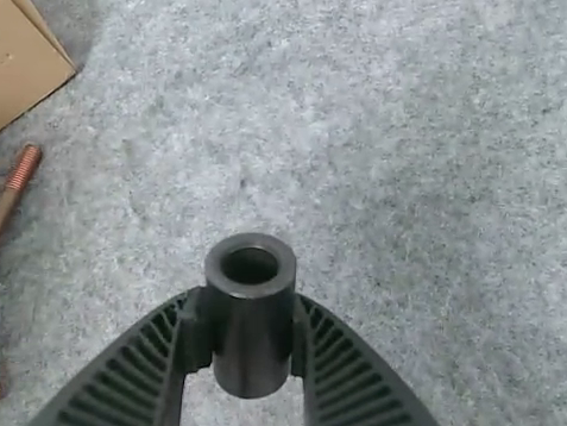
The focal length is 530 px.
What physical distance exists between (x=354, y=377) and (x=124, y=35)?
0.280 meters

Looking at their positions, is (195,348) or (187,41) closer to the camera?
(195,348)

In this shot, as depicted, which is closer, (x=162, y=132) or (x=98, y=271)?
(x=98, y=271)

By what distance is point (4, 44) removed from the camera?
26.8 cm

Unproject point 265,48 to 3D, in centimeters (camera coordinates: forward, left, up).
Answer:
(29.6, 1.0, 9.1)

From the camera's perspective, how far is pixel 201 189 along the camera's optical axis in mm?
271

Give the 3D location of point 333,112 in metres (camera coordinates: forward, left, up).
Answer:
(0.274, -0.025, 0.051)

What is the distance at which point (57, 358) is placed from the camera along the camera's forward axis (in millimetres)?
252

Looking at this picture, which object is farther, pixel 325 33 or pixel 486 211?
pixel 325 33

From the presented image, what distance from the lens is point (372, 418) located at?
89 mm

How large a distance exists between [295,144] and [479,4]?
122 mm

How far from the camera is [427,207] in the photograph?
0.247 meters

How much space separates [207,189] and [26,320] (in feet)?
0.357

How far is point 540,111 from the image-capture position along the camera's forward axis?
254mm

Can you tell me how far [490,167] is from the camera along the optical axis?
248 mm

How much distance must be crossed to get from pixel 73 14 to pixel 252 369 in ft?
0.960

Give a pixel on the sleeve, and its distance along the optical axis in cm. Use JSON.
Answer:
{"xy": [249, 308], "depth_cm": 10.8}

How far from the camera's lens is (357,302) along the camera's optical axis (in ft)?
0.775
